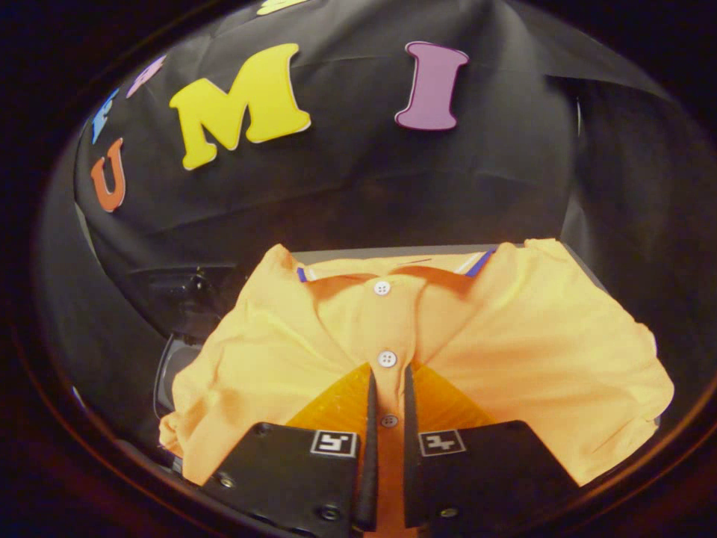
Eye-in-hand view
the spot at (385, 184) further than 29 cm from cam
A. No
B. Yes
B
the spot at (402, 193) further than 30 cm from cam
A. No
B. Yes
B
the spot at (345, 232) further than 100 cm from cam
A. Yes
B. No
B
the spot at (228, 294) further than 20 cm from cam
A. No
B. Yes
B
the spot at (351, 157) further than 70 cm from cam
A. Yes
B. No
B
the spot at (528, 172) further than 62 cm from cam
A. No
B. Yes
A
